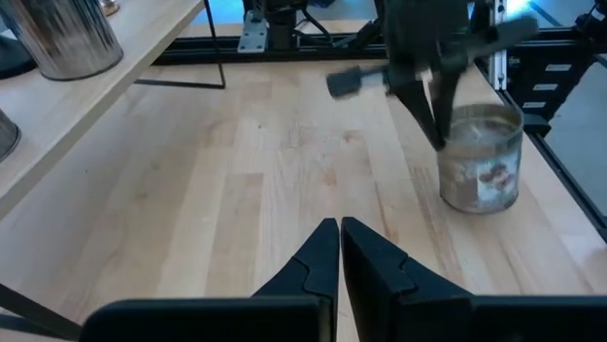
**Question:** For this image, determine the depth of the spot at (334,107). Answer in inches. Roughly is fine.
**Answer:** Approximately 20in.

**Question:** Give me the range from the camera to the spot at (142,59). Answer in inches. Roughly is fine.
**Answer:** Approximately 13in.

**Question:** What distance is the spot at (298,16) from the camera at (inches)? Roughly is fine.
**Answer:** Approximately 24in.

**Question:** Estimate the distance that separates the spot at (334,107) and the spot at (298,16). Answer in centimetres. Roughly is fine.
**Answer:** Approximately 24cm.

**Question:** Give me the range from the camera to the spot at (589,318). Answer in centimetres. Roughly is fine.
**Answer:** Approximately 3cm.

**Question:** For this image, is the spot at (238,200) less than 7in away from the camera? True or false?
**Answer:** False.

